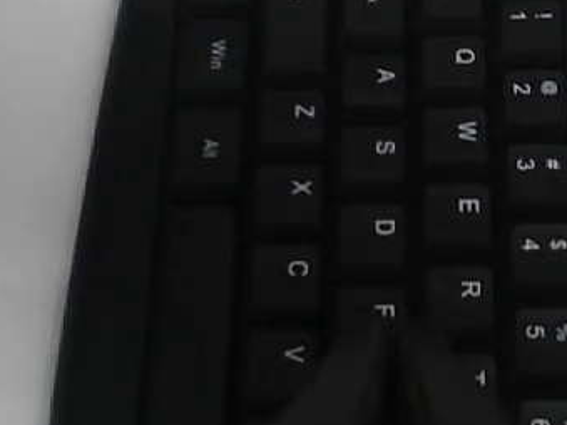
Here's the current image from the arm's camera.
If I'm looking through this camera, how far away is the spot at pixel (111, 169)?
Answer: 7.8 inches
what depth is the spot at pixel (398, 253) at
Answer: 7.0 inches
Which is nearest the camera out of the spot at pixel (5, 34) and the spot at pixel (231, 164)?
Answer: The spot at pixel (231, 164)
